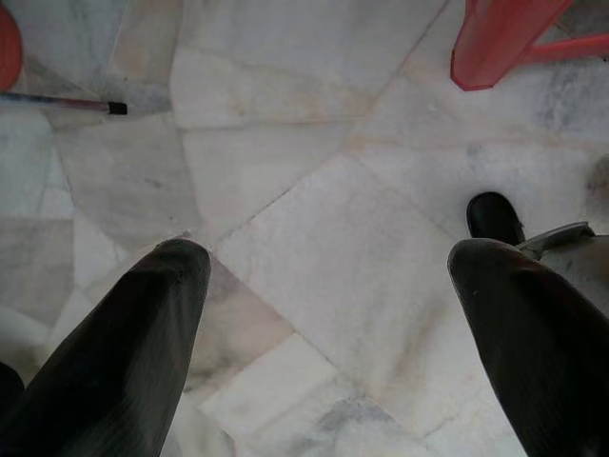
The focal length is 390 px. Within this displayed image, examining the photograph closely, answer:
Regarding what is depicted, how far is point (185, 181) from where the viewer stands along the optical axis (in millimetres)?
763

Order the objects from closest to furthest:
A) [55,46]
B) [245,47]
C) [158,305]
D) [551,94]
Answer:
[158,305] < [551,94] < [245,47] < [55,46]

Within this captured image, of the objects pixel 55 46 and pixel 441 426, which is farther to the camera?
pixel 55 46

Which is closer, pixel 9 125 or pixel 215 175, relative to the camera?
pixel 215 175

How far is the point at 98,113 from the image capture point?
80.6cm

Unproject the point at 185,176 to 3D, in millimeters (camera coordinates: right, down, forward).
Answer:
(-243, -100, 761)

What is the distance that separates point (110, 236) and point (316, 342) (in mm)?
505

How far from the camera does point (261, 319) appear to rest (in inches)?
29.95

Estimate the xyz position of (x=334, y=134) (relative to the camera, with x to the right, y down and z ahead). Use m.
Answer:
(0.044, -0.159, 0.664)

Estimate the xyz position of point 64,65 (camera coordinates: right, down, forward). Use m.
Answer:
(-0.522, -0.346, 0.819)

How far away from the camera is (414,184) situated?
25.28 inches

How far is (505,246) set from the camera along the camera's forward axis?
93 mm

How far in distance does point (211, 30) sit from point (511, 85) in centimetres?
51.7

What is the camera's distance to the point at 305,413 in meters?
0.768

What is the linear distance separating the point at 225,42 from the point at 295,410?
0.716 metres

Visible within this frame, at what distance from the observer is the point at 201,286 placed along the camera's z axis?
9.6 centimetres

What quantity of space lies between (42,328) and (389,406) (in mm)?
861

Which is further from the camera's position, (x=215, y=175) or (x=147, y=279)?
(x=215, y=175)

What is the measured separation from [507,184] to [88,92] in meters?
0.829

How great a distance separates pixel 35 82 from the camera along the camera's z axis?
85.1 centimetres

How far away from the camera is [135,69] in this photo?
0.761 meters

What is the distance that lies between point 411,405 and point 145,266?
732 millimetres

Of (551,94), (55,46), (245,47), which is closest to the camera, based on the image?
(551,94)
